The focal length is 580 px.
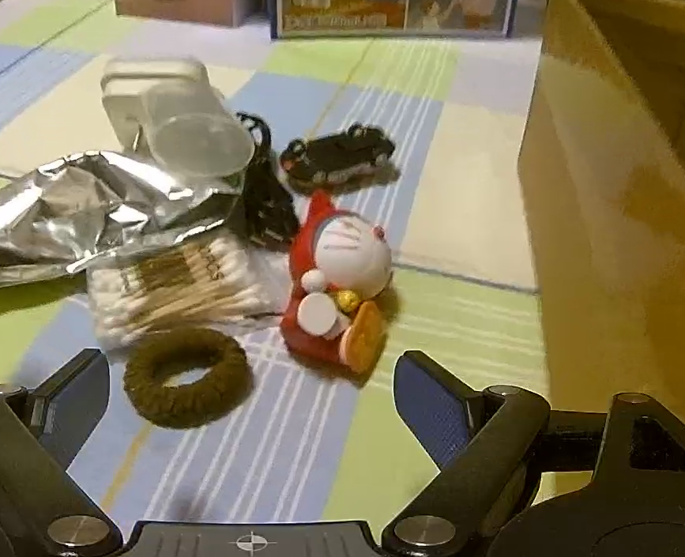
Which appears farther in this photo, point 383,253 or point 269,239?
point 269,239

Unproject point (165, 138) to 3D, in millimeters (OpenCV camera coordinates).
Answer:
(-85, -67, 272)

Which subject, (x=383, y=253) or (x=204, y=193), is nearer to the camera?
(x=383, y=253)

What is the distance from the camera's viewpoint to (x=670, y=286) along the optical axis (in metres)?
0.14

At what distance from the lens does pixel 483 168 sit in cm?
35.9

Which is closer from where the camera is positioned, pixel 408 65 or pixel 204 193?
pixel 204 193

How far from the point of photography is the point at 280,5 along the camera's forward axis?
44.7 centimetres

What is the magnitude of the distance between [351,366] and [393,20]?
1.139ft

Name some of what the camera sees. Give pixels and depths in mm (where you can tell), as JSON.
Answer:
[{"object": "cardboard box", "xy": [671, 225], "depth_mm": 141}, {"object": "worktop", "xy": [450, 163], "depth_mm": 361}, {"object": "brown hair tie", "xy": [187, 381]}]

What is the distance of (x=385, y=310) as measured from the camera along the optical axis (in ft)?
0.91

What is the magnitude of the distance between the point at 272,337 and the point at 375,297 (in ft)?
0.17

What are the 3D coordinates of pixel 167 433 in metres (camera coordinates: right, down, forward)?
(-0.067, 0.062, 0.220)

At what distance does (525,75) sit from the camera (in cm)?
45.3

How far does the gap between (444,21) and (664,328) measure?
0.41m

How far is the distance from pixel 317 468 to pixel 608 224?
0.14m

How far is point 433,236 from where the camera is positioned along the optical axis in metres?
0.31

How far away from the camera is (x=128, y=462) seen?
20.9cm

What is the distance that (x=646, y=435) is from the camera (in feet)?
0.27
